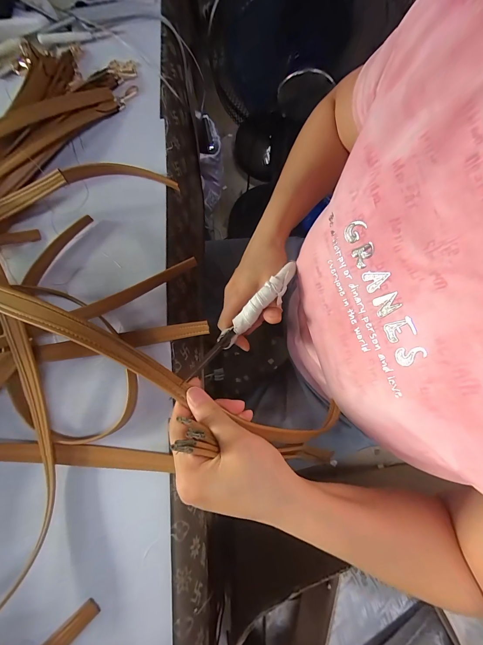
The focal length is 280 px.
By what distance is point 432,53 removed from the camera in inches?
6.89

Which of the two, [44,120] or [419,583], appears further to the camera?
[44,120]

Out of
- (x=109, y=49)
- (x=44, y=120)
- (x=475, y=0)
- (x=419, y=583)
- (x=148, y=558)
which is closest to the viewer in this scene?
(x=475, y=0)

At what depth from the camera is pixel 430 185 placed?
0.184m

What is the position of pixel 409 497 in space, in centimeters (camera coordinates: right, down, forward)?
(16.1, 16.7, 26.6)

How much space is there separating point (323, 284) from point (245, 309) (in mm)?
79

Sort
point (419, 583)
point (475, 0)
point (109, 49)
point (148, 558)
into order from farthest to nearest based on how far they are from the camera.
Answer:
point (109, 49)
point (148, 558)
point (419, 583)
point (475, 0)

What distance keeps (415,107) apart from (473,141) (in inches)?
1.91

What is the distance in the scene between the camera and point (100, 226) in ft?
1.297

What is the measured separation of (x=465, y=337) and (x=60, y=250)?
45.8cm

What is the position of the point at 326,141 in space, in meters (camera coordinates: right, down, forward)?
(0.106, -0.226, 0.348)

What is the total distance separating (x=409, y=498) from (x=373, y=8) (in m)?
0.658

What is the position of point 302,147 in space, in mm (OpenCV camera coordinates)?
(78, -221, 353)

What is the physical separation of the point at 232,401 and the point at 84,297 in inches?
10.42

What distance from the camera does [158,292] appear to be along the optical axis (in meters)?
0.363

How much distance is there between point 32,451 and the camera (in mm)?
329

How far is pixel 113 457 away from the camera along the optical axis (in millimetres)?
336

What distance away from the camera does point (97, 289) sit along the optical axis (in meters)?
0.380

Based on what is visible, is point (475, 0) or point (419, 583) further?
point (419, 583)

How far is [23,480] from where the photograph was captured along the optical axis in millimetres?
344

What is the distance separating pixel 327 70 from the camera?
446 millimetres

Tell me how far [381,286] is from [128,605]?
0.422 meters

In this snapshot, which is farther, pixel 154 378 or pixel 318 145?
pixel 318 145
